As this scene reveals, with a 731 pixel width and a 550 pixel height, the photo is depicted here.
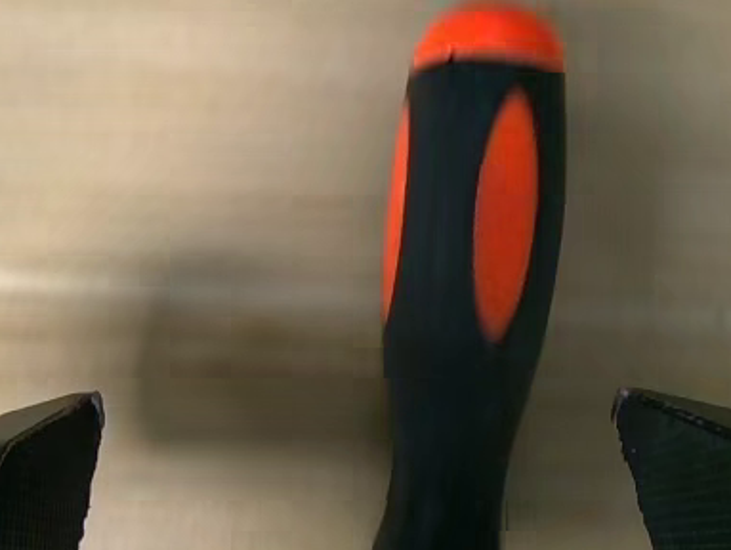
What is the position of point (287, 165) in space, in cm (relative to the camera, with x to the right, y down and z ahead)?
(-1.3, -1.7, 12.2)

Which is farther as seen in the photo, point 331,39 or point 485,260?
point 331,39

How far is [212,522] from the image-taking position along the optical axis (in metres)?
0.11

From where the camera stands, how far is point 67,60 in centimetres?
12.1

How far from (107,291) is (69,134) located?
0.085 ft

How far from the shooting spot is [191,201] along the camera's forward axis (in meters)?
0.12

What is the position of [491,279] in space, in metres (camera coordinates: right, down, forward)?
(0.017, 0.001, 0.105)

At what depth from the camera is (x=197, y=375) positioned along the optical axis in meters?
0.12

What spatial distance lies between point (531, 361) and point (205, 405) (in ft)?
0.16

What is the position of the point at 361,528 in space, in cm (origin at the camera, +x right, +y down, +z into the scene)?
(-0.1, 3.9, 11.4)

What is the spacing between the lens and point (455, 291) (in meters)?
0.10

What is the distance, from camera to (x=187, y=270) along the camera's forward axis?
0.383 ft

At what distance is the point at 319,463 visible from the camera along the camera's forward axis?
0.12 m

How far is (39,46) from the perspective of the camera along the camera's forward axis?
12.0cm

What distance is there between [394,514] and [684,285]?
62 millimetres

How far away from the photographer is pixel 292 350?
11.8 centimetres

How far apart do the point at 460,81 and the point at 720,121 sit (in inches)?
2.16

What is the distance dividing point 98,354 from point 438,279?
0.05m

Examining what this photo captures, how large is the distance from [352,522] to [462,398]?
1.07 inches
